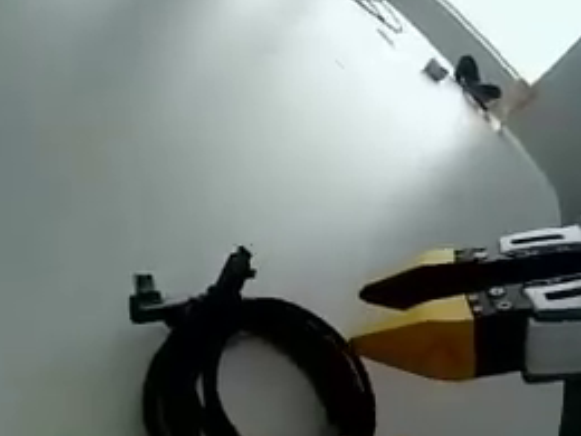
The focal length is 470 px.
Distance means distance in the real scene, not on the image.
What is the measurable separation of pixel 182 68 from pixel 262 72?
98mm

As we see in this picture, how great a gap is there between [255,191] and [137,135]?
0.076m

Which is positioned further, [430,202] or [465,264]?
[430,202]

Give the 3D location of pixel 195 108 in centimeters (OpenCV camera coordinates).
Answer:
(-5.9, -7.0, 29.1)

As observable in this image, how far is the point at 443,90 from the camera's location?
997 mm

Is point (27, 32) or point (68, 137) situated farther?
point (27, 32)

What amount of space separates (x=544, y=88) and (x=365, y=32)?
1.321 meters

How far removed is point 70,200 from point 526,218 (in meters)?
0.783

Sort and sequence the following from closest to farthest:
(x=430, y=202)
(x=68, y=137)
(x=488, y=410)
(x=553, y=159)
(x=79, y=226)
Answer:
1. (x=79, y=226)
2. (x=68, y=137)
3. (x=488, y=410)
4. (x=430, y=202)
5. (x=553, y=159)

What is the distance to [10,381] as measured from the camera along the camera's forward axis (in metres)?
0.123

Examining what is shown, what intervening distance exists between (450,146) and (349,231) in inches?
16.96

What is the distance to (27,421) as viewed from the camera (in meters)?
0.119

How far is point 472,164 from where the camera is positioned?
711 millimetres

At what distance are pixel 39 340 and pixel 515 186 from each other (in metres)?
0.910

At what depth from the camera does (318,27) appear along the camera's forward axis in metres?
0.630

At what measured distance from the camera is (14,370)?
12.6cm

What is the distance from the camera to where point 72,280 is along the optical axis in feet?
0.530

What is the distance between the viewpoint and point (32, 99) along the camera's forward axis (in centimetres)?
20.4

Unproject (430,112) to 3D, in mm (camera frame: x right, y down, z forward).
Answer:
(230, -171, 734)

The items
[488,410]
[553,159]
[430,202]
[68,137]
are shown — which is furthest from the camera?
[553,159]

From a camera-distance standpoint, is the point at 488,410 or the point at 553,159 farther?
the point at 553,159

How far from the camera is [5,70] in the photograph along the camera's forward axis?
0.664ft

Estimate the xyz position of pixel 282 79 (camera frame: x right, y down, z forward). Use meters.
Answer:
(-0.005, -0.125, 0.414)
